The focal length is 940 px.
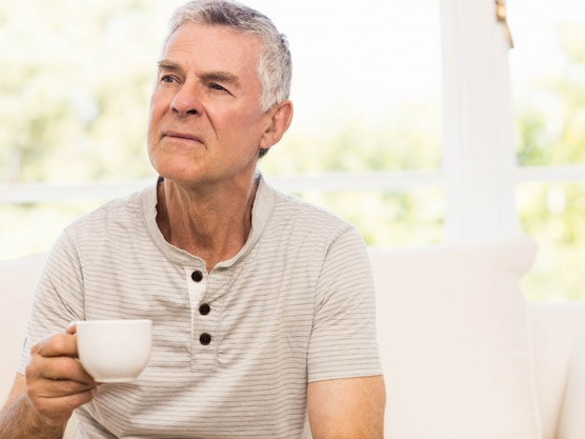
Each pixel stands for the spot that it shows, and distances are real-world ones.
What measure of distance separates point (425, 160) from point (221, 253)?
1.23 metres

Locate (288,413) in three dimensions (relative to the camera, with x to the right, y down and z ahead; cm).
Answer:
(-1, 39, 189)

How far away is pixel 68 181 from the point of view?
3.02 m

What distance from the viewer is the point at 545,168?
2.97 meters

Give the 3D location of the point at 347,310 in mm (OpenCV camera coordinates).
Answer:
(110, 180, 1876)

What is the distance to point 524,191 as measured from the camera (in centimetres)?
299

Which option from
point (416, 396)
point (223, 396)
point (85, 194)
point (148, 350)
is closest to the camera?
point (148, 350)

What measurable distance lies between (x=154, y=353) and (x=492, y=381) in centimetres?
83

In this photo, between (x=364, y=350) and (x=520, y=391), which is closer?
(x=364, y=350)

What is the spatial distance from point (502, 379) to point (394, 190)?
0.95 meters

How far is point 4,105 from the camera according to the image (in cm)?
302

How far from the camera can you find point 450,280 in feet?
7.51

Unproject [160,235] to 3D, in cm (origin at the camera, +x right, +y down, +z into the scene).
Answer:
(-27, 3, 192)

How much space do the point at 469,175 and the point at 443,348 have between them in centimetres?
86

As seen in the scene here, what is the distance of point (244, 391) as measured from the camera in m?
1.84

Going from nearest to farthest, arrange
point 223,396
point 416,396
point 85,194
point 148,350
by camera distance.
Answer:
point 148,350
point 223,396
point 416,396
point 85,194

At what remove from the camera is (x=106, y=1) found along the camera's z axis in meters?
3.01

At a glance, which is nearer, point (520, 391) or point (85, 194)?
point (520, 391)

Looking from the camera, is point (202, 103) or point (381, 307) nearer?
point (202, 103)

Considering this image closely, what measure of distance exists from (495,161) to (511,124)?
0.13 meters

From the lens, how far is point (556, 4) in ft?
9.75

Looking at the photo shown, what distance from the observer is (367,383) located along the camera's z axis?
182 cm

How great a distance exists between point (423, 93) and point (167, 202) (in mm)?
1278
